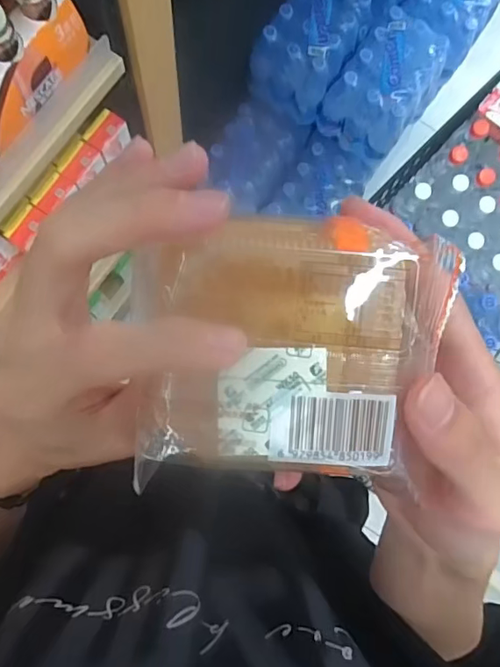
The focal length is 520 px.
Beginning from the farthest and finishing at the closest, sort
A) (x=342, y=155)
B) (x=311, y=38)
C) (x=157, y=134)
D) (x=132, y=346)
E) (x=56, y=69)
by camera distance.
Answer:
(x=342, y=155) → (x=311, y=38) → (x=157, y=134) → (x=56, y=69) → (x=132, y=346)

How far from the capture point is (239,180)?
128.5 centimetres

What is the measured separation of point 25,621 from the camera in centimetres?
25.4

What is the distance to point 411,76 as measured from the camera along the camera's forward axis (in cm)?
114.3

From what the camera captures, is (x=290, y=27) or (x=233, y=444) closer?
(x=233, y=444)

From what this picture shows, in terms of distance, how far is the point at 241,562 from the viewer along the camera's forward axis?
1.062 ft

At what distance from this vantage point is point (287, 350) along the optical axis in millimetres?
168

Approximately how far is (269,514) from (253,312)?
10.34 inches

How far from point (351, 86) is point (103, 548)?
1.076 m

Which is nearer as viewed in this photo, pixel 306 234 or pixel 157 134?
pixel 306 234

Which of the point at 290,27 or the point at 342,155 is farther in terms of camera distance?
the point at 342,155

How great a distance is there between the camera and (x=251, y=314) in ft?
0.539

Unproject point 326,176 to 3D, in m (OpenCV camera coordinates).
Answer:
(0.190, -0.388, 1.291)

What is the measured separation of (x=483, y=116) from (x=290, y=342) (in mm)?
1024

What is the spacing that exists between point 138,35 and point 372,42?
27.49 inches

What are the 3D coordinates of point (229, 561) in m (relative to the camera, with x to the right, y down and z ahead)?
(-0.013, 0.142, 0.322)

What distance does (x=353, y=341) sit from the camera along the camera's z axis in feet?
0.544

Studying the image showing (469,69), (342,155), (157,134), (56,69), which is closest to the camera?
(56,69)

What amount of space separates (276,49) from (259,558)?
1113 millimetres

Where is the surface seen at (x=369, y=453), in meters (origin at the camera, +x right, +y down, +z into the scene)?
(0.040, 0.040, 0.171)

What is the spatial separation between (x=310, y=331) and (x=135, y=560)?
0.227 m

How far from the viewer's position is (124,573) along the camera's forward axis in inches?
12.02

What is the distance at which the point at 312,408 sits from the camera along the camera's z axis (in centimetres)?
16.9
